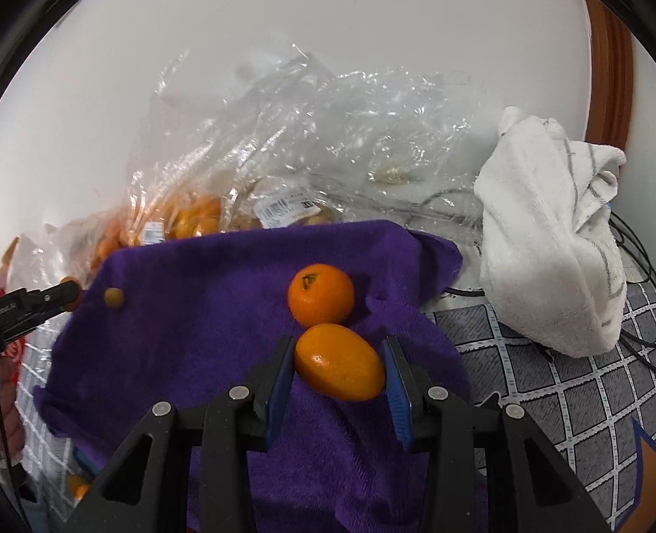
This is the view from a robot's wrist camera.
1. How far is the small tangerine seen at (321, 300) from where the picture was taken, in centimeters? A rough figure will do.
The estimated depth of the small tangerine seen at (321, 300) from the camera is 15 centimeters.
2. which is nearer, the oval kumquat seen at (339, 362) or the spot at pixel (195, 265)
When the oval kumquat seen at (339, 362) and the spot at pixel (195, 265) are compared by distance to the camera, the closer is the oval kumquat seen at (339, 362).
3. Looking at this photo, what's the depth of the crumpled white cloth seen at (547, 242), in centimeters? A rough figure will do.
Seen from the camera, the crumpled white cloth seen at (547, 242) lies at a depth of 11 centimeters.
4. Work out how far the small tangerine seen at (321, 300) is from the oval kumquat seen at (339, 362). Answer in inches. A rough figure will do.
In the real scene, the small tangerine seen at (321, 300) and the oval kumquat seen at (339, 362) are separated by 2 inches, point to point.
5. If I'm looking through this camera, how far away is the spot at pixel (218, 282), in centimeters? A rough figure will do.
The distance between the lens and the spot at pixel (218, 282) is 22 centimeters.
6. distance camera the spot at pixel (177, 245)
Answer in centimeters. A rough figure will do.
The spot at pixel (177, 245) has a depth from the camera of 22 centimeters.
